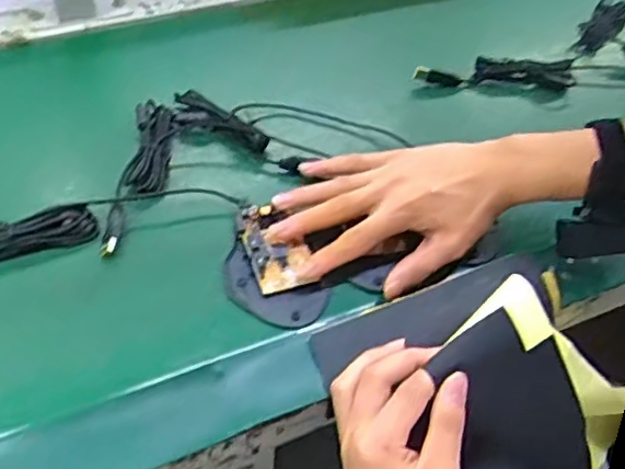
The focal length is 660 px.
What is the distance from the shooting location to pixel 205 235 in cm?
51.9

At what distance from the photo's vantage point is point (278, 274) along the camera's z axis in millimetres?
491

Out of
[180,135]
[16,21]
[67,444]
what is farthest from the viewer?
[16,21]

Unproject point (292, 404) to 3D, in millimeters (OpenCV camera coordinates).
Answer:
(-13, 112, 436)

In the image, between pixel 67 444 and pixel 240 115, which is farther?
pixel 240 115

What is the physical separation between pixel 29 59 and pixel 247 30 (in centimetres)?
22.0

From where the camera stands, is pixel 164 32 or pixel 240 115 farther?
pixel 164 32

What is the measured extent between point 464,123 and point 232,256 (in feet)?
0.93

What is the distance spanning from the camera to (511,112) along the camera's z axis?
2.107 feet

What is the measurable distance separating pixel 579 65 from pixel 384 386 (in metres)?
0.43

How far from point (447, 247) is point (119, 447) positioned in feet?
0.85

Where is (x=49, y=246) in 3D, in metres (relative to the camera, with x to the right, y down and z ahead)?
(-0.196, 0.009, 0.496)

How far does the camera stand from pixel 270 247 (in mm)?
500

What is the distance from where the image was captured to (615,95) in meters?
0.66

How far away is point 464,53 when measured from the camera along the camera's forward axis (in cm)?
82.2

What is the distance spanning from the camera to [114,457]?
0.40 meters

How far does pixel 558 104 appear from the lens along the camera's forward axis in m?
0.64

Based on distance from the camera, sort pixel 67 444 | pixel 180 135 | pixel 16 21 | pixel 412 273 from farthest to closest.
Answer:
pixel 16 21 → pixel 180 135 → pixel 412 273 → pixel 67 444

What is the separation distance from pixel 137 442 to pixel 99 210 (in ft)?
0.60

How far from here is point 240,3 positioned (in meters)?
0.71

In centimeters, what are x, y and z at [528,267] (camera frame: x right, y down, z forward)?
(16.1, 2.5, 49.5)

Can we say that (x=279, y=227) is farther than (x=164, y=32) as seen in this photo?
No

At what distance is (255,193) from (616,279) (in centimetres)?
29.3
